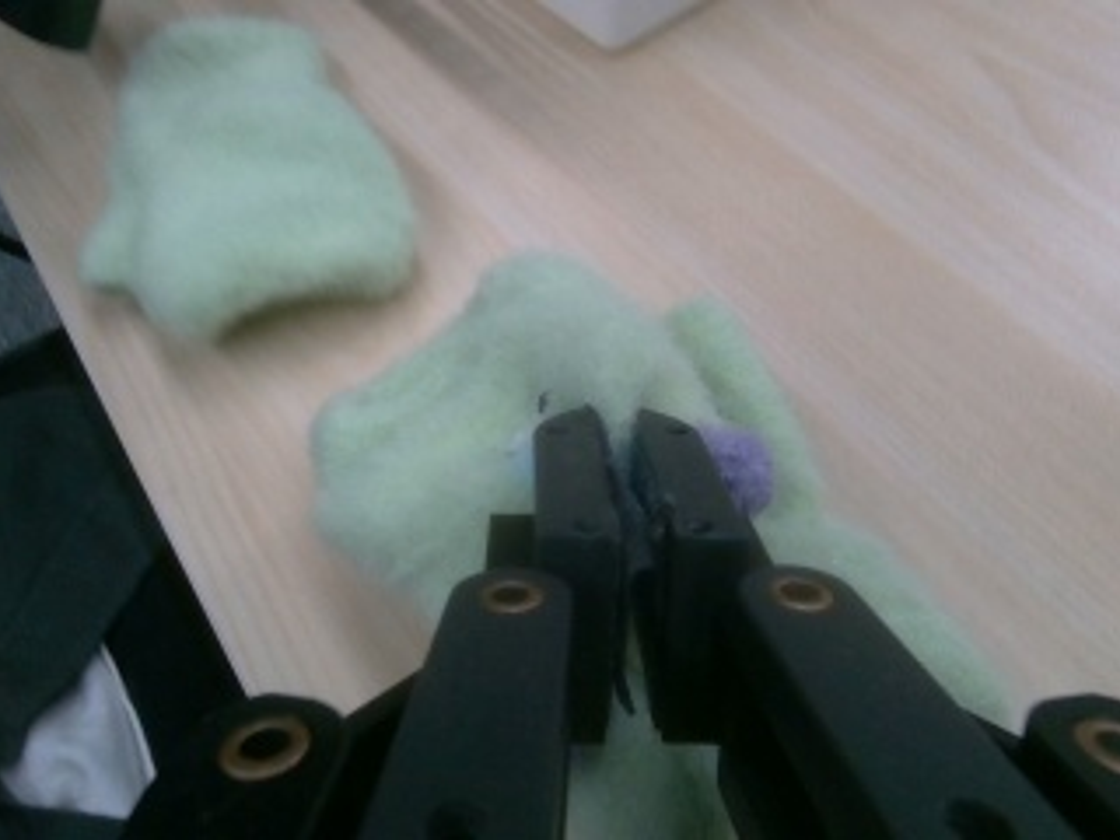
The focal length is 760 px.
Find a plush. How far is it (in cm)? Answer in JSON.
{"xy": [257, 218], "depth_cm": 18.2}
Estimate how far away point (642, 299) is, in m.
0.193
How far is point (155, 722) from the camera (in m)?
0.246
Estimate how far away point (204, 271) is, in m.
0.175
